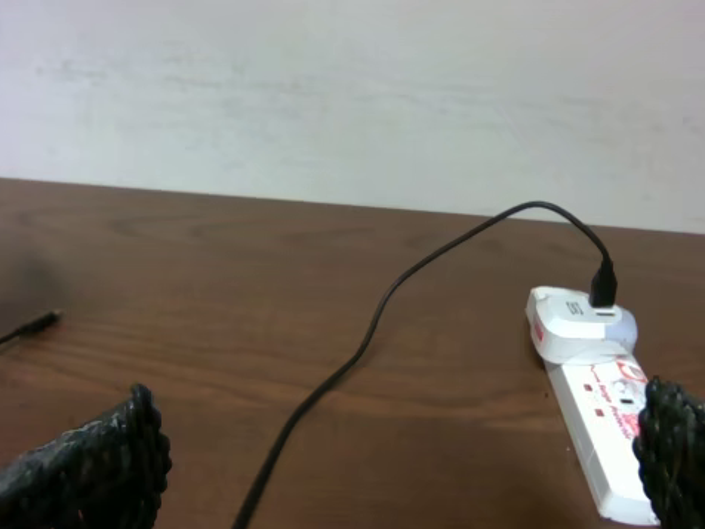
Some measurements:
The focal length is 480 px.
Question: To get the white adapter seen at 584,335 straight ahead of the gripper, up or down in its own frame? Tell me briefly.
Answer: Move the gripper down.

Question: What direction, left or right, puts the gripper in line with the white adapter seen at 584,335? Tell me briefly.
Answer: I'm going with right.

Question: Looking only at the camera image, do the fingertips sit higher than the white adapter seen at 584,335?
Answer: No.

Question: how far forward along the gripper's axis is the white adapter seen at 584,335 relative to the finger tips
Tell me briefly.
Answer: 0.21 m more.

